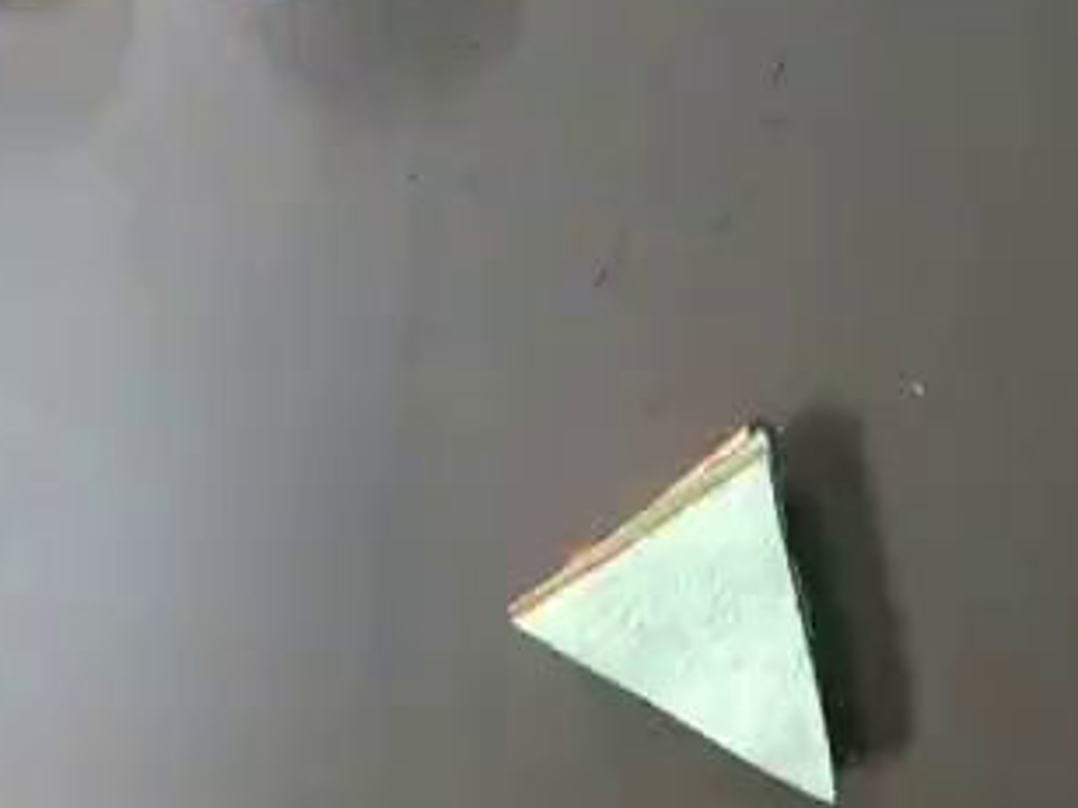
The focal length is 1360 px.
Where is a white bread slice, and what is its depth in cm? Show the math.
Position in the image: (684, 606)
Edge pixels: (570, 656), (803, 611)
Size in the image = √((803 - 570)² + (656 - 611)²) = 237 px
Physical size ≈ 9.1 cm
Depth = focal length · physical size / size in the image = 1360 · 9.1 / 237 = 52.2 cm
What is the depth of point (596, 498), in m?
0.561
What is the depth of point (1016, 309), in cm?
53.0
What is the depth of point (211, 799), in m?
0.602
